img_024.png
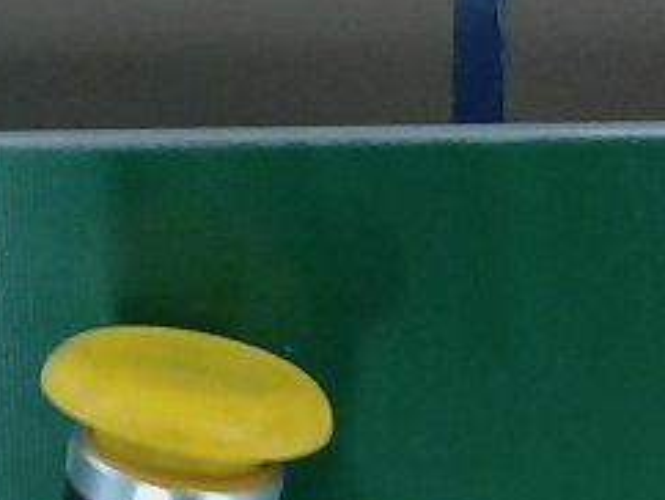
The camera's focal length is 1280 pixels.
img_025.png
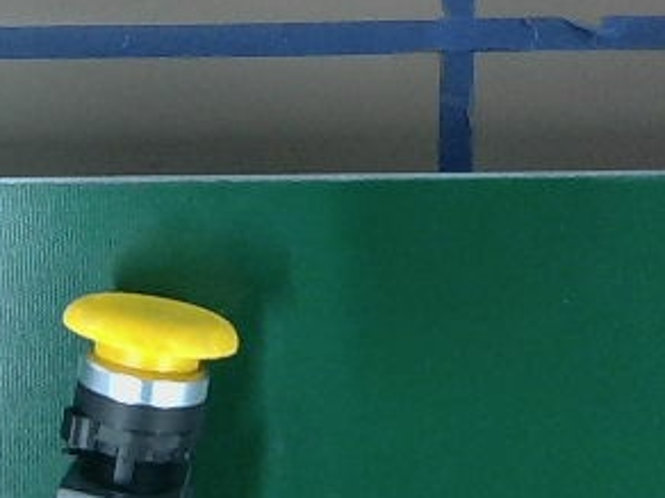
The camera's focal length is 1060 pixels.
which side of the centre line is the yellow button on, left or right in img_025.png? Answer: Left.
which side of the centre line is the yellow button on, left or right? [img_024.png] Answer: Left.
